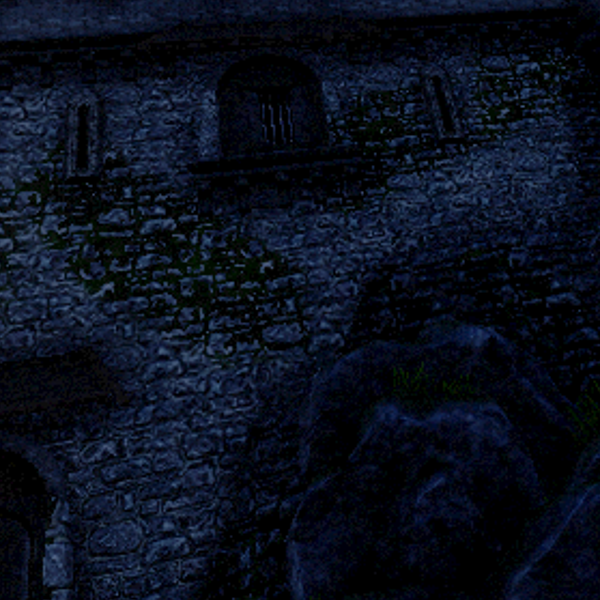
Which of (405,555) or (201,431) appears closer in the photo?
(405,555)

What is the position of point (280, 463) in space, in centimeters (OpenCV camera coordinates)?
(-25, 316, 1481)

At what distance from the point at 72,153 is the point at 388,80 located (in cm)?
833

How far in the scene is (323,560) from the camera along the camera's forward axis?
11756 mm

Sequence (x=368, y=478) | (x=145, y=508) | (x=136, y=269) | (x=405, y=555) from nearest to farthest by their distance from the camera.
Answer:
(x=405, y=555) < (x=368, y=478) < (x=145, y=508) < (x=136, y=269)

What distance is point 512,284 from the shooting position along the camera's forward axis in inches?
629

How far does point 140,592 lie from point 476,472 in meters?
7.11

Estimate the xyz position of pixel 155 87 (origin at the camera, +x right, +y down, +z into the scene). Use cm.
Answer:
(-376, -577, 1900)

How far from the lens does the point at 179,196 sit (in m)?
17.8

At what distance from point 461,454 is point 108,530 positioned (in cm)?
745

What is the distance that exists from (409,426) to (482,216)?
7.52 meters

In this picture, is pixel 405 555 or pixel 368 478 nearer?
pixel 405 555

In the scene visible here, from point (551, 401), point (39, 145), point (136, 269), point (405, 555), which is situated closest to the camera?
point (405, 555)

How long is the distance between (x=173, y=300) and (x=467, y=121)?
8946 millimetres

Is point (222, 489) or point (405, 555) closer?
point (405, 555)

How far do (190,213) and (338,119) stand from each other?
178 inches

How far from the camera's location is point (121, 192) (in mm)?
17884

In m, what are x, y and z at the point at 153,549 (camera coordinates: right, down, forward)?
(-2.59, 4.63, 15.02)

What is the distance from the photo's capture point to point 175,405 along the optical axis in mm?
15973

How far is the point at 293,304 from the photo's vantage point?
1662 cm

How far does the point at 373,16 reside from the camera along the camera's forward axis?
19.2 metres

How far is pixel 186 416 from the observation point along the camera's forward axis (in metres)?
15.9

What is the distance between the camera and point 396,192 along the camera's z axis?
57.6 ft
